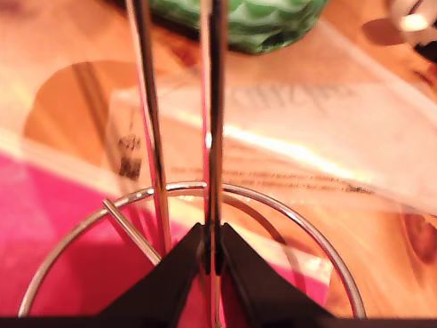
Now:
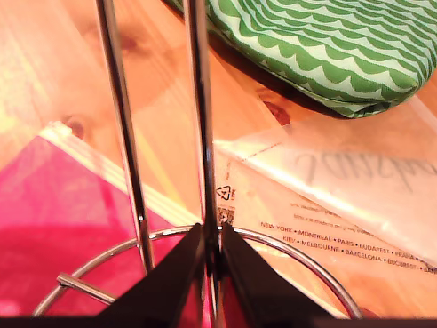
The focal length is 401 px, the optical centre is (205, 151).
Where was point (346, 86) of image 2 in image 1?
[240, 15]
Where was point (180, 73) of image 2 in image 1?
[72, 29]
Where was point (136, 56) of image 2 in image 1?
[20, 16]
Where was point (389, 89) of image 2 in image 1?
[282, 11]
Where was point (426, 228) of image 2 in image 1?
[345, 148]
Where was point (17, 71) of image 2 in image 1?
out of view
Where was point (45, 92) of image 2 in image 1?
out of view
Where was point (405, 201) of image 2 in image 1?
[321, 126]
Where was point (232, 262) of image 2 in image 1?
on the gripper
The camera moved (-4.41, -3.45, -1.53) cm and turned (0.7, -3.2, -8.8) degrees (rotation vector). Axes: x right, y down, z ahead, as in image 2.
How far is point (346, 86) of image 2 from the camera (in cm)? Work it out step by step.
Match in image 1: (240, 15)
Lens distortion: small
With the camera's turn undone = (240, 15) rotated by (-0.7, 3.2, 8.8) degrees = (283, 28)
Parallax in x = 283 - 346 = -63 px
Pixels from centre = 283 - 205 = 78 px
Depth = (focal length · move right - pixels from centre · move ahead) / parallax = (401 · (-4.41) - 78 · (-1.53)) / (-63) = (-1768.41 - (-119.34)) / (-63) = -1649.07 / (-63) = 26.2 cm
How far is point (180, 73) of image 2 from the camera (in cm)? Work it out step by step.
Match in image 1: (72, 29)
Lens distortion: small
With the camera's turn undone = (72, 29) rotated by (-0.7, 3.2, 8.8) degrees = (116, 19)
Parallax in x = 116 - 180 = -64 px
Pixels from centre = 116 - 205 = -89 px
Depth = (focal length · move right - pixels from centre · move ahead) / parallax = (401 · (-4.41) - (-89) · (-1.53)) / (-64) = (-1768.41 - 136.17) / (-64) = -1904.58 / (-64) = 29.8 cm
